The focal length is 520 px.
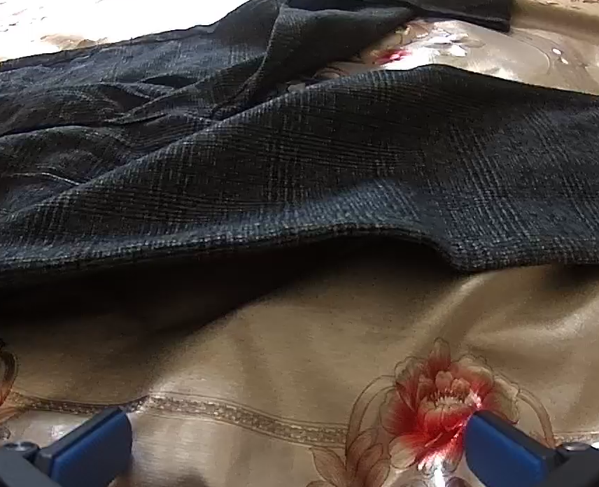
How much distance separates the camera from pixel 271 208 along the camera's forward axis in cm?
23.9

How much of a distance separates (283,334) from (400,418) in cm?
5.0

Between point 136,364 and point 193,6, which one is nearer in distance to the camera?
point 136,364

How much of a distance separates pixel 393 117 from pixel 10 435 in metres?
0.242

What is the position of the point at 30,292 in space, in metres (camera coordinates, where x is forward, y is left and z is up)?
(0.200, 0.115, -0.019)

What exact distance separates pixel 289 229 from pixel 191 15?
1.323 ft

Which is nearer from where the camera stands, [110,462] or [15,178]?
[110,462]

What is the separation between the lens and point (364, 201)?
0.233 m

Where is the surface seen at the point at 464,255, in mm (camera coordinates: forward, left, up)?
(203, -66, -4)

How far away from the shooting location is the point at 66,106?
0.313 m

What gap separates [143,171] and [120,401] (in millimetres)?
116

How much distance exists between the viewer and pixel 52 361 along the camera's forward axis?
181mm

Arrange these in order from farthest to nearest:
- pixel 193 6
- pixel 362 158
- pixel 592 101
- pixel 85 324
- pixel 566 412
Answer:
1. pixel 193 6
2. pixel 592 101
3. pixel 362 158
4. pixel 85 324
5. pixel 566 412

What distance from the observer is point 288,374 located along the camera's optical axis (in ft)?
0.559

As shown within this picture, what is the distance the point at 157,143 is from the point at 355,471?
0.717ft

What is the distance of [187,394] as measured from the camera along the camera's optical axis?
16.1cm

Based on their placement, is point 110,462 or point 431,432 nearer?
point 110,462

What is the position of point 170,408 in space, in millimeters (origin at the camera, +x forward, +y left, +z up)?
(157, 42, -52)

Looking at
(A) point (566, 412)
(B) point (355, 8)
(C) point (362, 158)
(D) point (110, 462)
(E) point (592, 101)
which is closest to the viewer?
(D) point (110, 462)

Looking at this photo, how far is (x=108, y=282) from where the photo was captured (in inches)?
8.54

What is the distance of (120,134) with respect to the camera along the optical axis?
11.97 inches

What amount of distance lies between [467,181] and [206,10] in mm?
376

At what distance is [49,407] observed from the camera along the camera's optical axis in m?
0.162
